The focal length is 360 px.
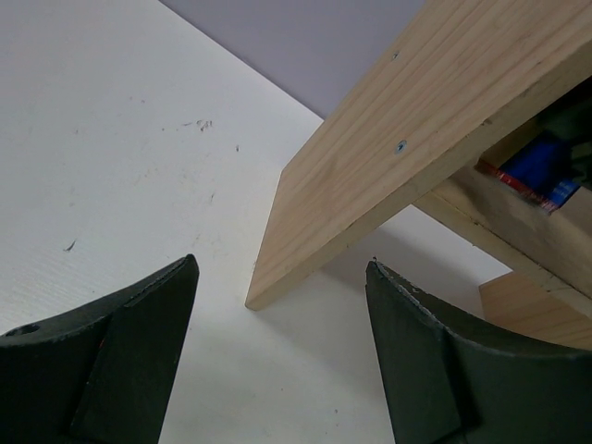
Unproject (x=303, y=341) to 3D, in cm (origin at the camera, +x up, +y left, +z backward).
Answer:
(-11.8, -0.9, -36.3)

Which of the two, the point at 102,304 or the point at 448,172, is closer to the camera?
the point at 102,304

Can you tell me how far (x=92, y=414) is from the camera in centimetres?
7.5

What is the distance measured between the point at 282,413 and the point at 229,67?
0.451 meters

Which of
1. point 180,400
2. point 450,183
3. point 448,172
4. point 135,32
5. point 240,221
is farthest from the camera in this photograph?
point 135,32

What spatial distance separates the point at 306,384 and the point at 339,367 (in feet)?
0.146

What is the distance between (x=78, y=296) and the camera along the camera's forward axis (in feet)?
0.904

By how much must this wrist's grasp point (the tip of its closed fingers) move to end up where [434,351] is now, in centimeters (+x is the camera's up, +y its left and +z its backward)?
(-1.0, -3.6, 7.1)

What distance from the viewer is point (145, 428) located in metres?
0.101

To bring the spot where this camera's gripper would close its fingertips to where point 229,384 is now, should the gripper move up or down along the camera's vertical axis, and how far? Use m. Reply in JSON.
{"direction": "down", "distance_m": 0.117}

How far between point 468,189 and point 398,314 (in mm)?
157

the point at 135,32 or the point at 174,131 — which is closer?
the point at 174,131

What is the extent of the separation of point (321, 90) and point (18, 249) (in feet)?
1.466

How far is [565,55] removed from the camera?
0.468 ft

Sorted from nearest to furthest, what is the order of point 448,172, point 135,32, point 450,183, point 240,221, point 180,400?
1. point 448,172
2. point 450,183
3. point 180,400
4. point 240,221
5. point 135,32

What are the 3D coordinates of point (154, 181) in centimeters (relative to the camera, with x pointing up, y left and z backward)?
(4.3, 14.0, -36.1)

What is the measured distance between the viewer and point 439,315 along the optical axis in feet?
0.291

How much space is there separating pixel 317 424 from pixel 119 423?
283mm

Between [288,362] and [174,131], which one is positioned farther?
[174,131]

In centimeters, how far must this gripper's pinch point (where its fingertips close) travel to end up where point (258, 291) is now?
18.8

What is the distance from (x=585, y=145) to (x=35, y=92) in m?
0.424

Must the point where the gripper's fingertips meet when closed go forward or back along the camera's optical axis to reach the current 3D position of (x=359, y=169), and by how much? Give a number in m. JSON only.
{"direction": "forward", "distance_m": 0.115}

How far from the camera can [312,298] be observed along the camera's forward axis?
396 mm

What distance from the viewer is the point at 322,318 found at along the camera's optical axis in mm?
390

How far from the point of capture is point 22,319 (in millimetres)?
250

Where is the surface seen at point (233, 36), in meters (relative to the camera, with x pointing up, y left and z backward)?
(0.276, 0.090, -0.529)

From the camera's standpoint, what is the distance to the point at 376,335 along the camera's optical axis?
5.22 inches
